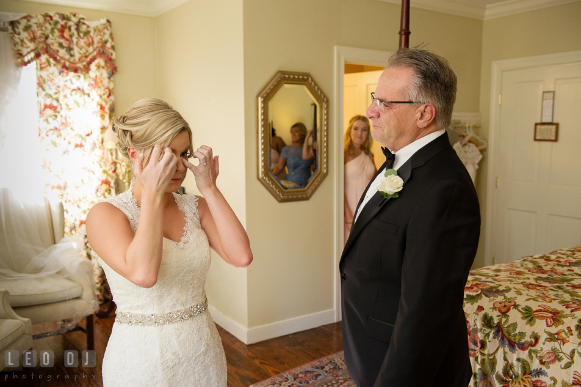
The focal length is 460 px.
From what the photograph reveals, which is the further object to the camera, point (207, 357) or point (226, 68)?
point (226, 68)

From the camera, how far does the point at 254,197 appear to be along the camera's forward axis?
3.41 metres

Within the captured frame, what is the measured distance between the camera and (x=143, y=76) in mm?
4578

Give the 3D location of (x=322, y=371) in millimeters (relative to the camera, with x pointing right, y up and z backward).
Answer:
(213, -1180, -3034)

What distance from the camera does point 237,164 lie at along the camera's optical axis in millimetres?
3439

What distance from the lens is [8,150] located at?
3.66 metres

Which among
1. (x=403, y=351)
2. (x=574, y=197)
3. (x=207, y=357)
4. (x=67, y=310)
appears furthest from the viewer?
(x=574, y=197)

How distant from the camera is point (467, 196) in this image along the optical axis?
124 centimetres

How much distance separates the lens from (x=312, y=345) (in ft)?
11.3

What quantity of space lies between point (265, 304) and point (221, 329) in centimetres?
52

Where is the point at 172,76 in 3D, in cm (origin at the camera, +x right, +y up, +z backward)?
(-114, 112, -440)

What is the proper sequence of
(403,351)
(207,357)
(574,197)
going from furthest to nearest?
(574,197) → (207,357) → (403,351)

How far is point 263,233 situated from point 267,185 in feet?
1.20

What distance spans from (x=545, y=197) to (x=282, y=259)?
2563mm

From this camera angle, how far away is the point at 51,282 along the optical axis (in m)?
3.17

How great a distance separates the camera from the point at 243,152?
3.36 m

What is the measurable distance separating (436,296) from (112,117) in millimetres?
3836

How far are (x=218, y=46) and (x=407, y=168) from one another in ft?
8.62

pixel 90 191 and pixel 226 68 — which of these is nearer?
pixel 226 68

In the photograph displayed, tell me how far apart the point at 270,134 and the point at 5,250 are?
2.04 meters

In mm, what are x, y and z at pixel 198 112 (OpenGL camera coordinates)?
(-804, 706, -3973)

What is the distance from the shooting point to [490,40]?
4.57 meters

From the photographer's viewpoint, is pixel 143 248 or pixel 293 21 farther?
pixel 293 21
